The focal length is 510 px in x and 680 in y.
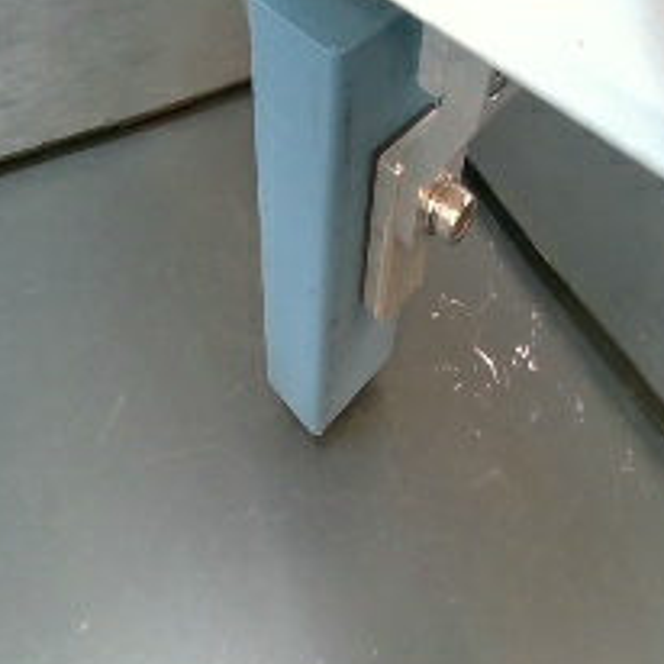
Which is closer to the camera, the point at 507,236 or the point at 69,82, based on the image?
the point at 507,236

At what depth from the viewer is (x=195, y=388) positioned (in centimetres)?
18.9

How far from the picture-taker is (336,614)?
0.149 metres

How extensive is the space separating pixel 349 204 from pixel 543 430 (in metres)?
0.105

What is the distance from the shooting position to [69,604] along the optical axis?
149mm

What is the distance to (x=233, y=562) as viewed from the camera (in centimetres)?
15.6

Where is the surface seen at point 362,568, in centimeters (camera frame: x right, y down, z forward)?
(0.9, 5.5, 15.6)

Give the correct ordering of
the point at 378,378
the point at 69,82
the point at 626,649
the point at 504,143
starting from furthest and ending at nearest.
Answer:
the point at 69,82 > the point at 504,143 > the point at 378,378 > the point at 626,649

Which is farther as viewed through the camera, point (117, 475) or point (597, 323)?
point (597, 323)

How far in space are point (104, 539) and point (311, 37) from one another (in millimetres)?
131

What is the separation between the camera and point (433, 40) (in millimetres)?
106

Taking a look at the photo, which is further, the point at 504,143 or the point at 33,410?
the point at 504,143

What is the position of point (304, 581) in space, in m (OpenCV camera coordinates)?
(-0.008, 0.058, 0.154)

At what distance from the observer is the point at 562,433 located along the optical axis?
0.595 ft

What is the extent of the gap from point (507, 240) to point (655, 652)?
0.133 meters

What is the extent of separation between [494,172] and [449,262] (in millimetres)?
40

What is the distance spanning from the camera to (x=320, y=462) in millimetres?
174

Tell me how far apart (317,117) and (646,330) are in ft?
0.462

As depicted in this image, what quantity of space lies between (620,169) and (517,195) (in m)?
0.040

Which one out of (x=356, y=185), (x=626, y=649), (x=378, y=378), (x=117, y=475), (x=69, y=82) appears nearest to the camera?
(x=356, y=185)

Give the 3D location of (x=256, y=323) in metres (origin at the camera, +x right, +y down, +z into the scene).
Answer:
(-0.031, -0.002, 0.206)

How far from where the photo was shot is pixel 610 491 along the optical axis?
17.0cm

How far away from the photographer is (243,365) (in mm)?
195
